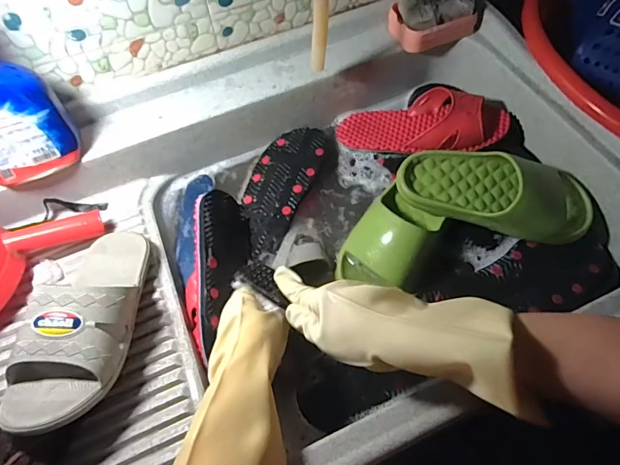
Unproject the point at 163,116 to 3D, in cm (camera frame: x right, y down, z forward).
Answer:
(-20.7, -16.3, 59.3)

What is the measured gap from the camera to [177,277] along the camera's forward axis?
0.57 metres

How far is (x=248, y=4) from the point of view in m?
0.58

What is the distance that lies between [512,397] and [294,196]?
39.4 centimetres

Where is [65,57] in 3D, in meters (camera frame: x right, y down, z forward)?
(-0.310, -0.222, 0.534)

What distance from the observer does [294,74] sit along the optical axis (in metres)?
0.62

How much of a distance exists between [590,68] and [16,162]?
724mm

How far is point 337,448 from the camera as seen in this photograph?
379 millimetres

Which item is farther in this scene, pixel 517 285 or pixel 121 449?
pixel 517 285

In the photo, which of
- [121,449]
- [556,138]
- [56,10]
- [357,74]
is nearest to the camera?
[121,449]

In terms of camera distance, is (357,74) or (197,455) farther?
(357,74)

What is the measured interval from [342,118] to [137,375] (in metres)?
0.48

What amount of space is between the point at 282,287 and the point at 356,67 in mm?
381

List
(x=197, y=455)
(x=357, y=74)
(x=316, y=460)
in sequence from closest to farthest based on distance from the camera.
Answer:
(x=197, y=455), (x=316, y=460), (x=357, y=74)

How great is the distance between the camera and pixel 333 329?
1.226 feet

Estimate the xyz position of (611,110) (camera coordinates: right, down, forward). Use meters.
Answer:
(0.373, -0.151, 0.522)

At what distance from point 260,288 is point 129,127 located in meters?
0.31

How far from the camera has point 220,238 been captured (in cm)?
54.2

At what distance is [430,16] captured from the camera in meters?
0.62

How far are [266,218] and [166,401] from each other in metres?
0.27

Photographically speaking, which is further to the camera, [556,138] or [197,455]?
[556,138]

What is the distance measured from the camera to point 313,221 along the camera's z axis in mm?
609

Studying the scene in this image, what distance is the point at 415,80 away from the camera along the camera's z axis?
0.70m
